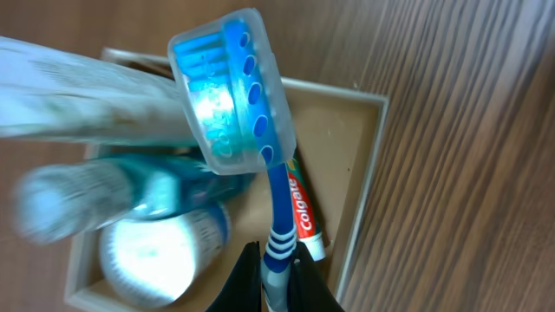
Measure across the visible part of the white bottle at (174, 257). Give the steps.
Actual span ≈ 9.4 cm
Edges: (102, 270), (221, 250)
Span in the image = √((221 - 102)² + (270 - 250)²) = 121 px
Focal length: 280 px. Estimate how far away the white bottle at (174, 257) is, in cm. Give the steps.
Depth = focal length · actual span / span in the image = 280 · 9.4 / 121 = 21.8 cm
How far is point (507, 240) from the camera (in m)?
0.234
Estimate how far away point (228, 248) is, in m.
0.283
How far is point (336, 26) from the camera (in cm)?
25.5
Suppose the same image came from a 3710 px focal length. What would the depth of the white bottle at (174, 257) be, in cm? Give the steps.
Depth = focal length · actual span / span in the image = 3710 · 9.4 / 121 = 288.2 cm
